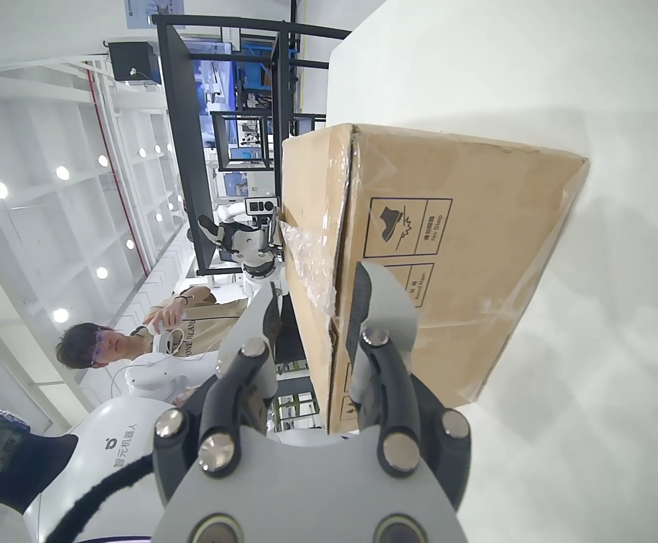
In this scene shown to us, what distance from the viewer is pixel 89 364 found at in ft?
3.004

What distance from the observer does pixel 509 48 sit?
0.185 meters

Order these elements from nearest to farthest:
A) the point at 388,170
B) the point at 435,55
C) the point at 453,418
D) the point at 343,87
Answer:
the point at 453,418, the point at 388,170, the point at 435,55, the point at 343,87

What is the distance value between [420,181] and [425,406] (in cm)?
10.7

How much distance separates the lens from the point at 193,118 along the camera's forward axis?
2.869 ft

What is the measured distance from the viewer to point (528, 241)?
0.550 ft

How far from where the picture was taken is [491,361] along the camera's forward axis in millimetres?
230

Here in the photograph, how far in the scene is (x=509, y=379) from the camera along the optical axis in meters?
0.220

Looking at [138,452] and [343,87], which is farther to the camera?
[343,87]

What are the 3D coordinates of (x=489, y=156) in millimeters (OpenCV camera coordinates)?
(91, -61, 132)

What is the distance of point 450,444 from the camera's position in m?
0.061

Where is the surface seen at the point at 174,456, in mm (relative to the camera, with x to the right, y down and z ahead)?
(-37, 47, 59)

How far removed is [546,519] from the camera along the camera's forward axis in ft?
0.592

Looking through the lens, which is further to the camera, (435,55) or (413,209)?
(435,55)

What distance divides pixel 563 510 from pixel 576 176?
0.252 metres

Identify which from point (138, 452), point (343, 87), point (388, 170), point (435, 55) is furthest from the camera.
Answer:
point (343, 87)

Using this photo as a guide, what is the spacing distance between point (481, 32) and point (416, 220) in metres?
0.222

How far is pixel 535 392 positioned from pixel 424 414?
8.08 inches

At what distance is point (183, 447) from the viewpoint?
61 millimetres

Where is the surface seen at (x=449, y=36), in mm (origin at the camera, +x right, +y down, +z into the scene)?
(134, -248, 244)

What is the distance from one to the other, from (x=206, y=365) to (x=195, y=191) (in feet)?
1.905

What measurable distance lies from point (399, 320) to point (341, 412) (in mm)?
153

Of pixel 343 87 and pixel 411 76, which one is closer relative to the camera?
pixel 411 76
